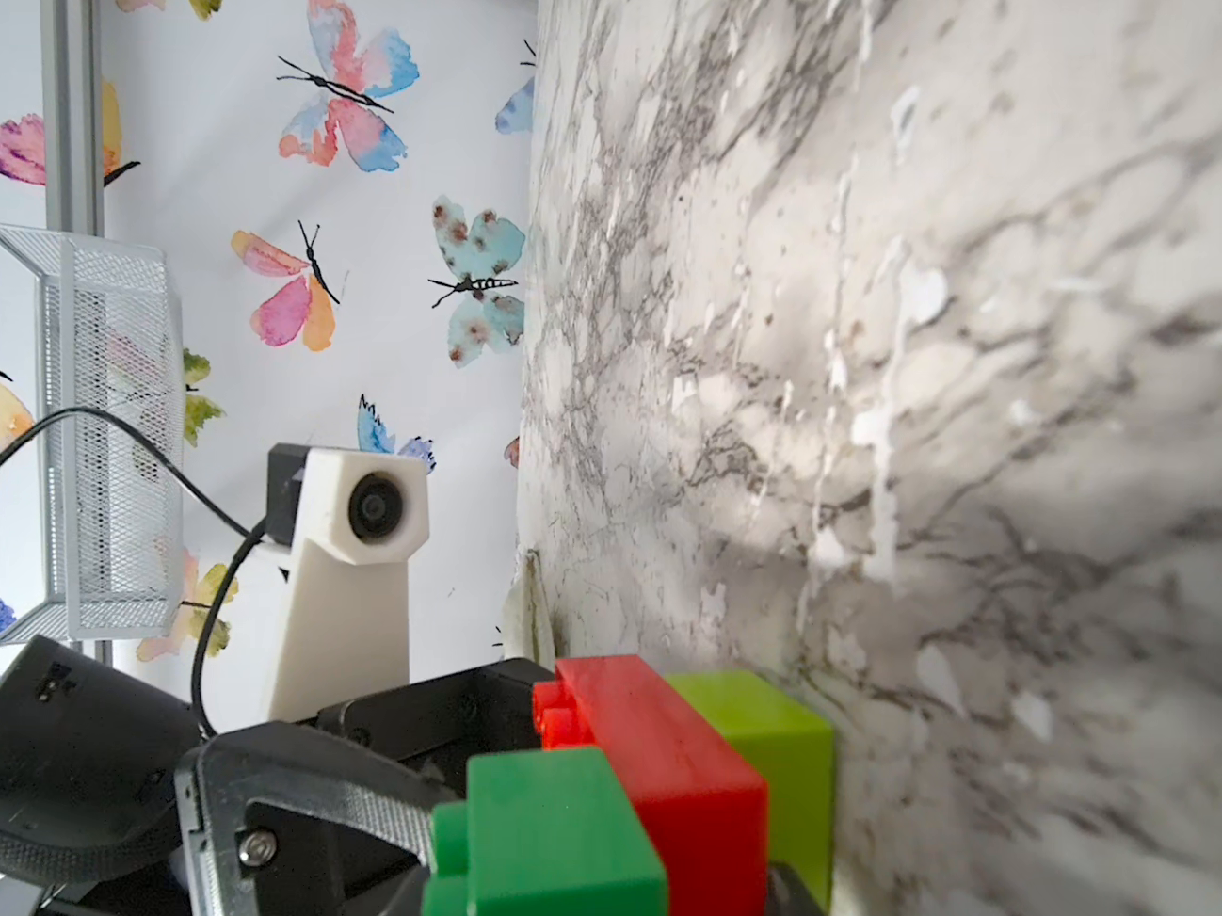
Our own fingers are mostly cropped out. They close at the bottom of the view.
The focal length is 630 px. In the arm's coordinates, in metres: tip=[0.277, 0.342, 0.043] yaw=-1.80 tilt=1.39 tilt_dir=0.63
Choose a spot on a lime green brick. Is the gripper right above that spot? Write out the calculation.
Lime green brick: pixel (779, 735)
Spot straight below the gripper: (825, 893)
Offset right in the picture ≈ 0.008 m, after correcting for the viewing angle (in raw pixels, the point is left of the landing spot)
Offset up in the picture ≈ 0.023 m
Picture right, in the arm's axes = (cos(yaw), sin(yaw)) = (cos(-1.80), sin(-1.80)) = (-0.227, -0.974)
Picture up, in the arm's axes = (-sin(yaw), cos(yaw)) = (0.974, -0.227)
Move = offset right × picture right + offset up × picture up = 0.008 × (-0.227, -0.974) + 0.023 × (0.974, -0.227) = (0.021, -0.013) m
Goal = tip + move = (0.277, 0.342) + (0.021, -0.013) = (0.298, 0.329) m
Distance to move = √(0.021² + (-0.013)²) = 0.025 m
Lined up (within 0.02 m)? 0.025 ≥ 0.02, so no
